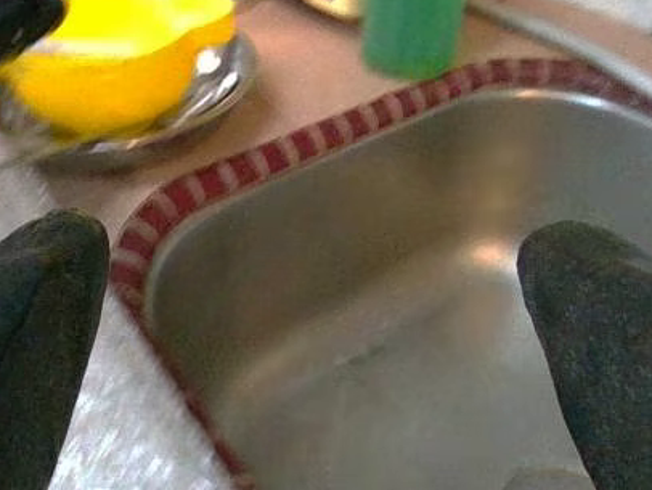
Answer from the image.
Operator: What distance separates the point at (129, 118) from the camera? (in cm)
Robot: ~31.5 centimeters.
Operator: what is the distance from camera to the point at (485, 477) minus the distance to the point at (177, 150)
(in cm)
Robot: ~5.9 centimeters.
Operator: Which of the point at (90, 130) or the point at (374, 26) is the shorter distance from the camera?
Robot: The point at (90, 130).
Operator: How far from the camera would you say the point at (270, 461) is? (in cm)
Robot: ~38.3 centimeters.
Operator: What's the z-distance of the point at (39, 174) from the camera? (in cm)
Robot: ~30.6 centimeters.
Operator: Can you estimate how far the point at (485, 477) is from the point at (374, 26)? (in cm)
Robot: ~27.0 centimeters.
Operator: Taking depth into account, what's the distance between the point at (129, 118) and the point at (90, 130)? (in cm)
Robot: ~2.1 centimeters.
